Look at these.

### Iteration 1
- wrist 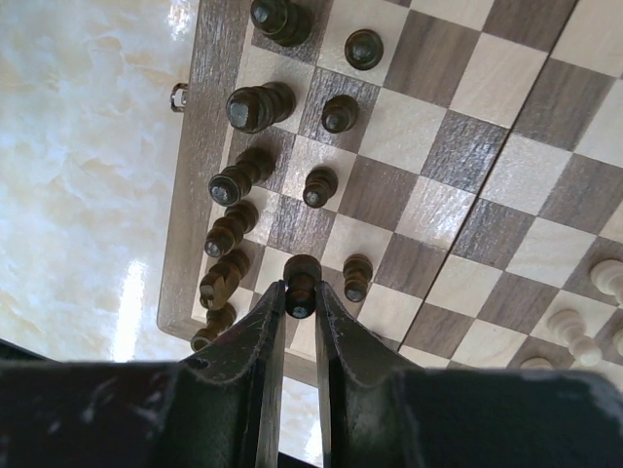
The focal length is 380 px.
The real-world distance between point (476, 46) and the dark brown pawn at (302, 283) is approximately 4.6 in.
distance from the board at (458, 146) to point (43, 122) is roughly 9.1 in
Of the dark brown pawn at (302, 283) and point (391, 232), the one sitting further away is point (391, 232).
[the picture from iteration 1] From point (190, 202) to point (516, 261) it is 6.6 in.
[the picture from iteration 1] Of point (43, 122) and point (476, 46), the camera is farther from point (43, 122).

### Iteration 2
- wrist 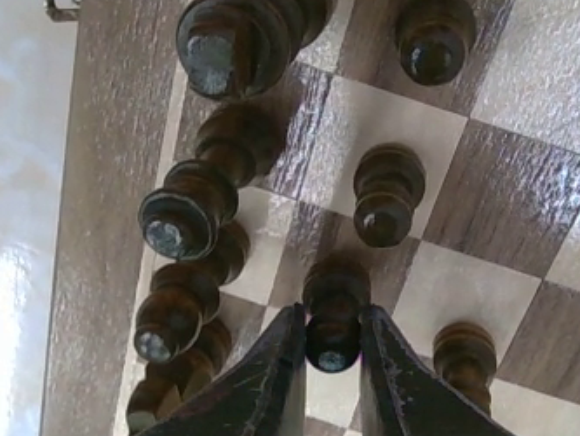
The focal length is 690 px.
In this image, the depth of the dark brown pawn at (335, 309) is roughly 5.7 in.
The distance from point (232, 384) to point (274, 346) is 0.7 in.
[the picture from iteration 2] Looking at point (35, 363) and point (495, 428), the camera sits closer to point (495, 428).
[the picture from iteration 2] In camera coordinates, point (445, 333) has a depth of 6.4 in.
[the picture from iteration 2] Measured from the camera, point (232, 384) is 3.9 in away.
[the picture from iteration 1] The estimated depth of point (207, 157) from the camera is 7.5 in.
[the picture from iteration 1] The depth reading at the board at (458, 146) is 6.6 in.
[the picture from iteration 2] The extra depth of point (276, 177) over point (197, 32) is 2.6 in.
